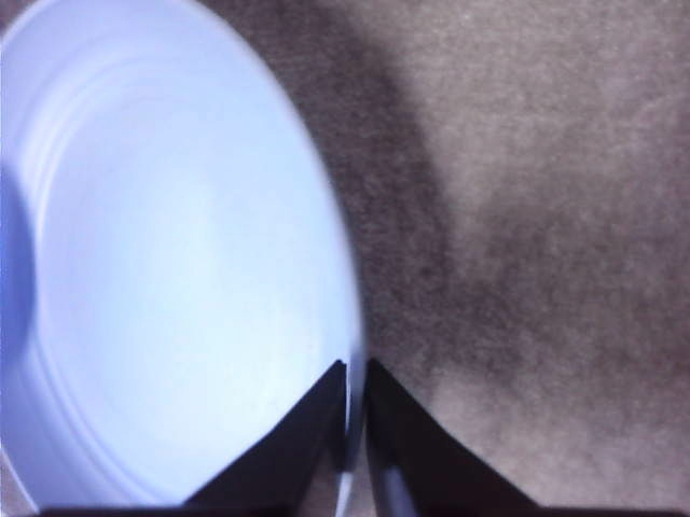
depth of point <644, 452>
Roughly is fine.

4 in

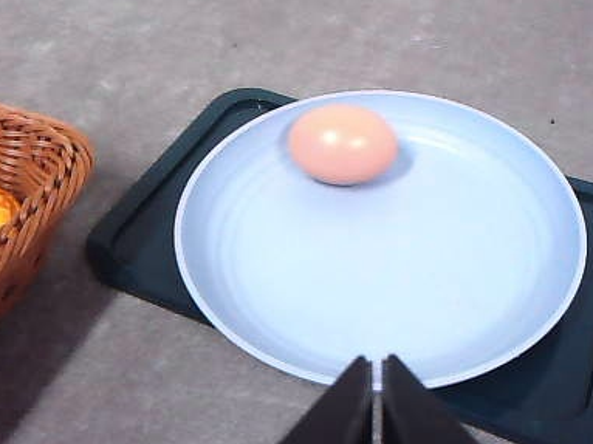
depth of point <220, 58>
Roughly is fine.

19 in

